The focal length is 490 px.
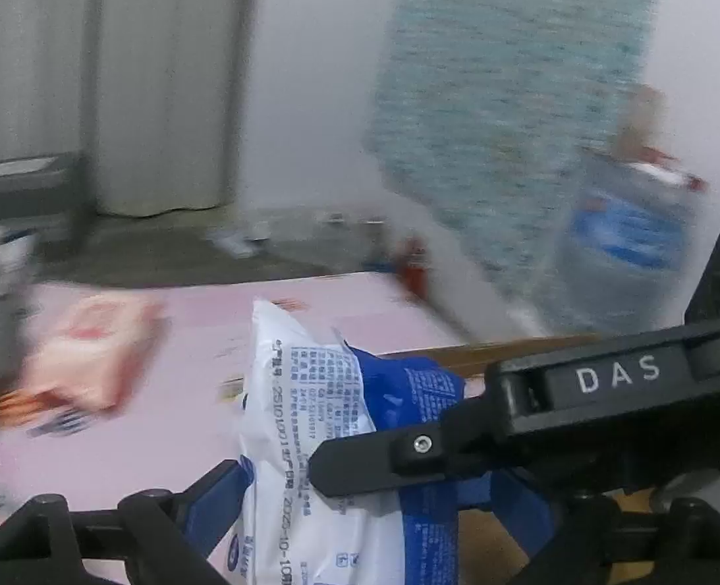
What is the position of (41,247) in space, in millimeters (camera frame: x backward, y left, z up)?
(-1570, 1197, 204)

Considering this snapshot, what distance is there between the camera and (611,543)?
77 millimetres

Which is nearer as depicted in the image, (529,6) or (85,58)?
(529,6)

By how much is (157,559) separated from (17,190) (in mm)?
1870

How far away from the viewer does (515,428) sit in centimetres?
8.3

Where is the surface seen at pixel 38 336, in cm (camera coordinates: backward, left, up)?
(-53.6, 41.7, -4.5)

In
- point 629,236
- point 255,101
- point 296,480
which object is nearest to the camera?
point 296,480

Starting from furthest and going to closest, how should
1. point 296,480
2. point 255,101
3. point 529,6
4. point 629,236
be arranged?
point 255,101, point 529,6, point 629,236, point 296,480

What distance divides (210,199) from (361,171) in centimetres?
75.2

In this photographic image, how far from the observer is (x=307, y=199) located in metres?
2.25

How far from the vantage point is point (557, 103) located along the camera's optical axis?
3.863 feet

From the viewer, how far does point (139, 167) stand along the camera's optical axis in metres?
2.14

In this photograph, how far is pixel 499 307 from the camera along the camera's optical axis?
150.2 centimetres

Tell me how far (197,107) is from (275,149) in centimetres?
44.5

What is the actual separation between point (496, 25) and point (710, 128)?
0.81m

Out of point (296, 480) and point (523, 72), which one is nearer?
point (296, 480)

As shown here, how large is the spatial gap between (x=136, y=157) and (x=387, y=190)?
1.20 m

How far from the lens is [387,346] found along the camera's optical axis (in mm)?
661

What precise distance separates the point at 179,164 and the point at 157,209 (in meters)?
0.25

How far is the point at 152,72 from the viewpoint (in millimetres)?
1952

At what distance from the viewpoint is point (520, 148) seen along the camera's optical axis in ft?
4.35

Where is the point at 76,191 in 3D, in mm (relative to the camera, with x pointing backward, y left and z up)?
(-1679, 1110, 426)

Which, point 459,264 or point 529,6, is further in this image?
point 459,264
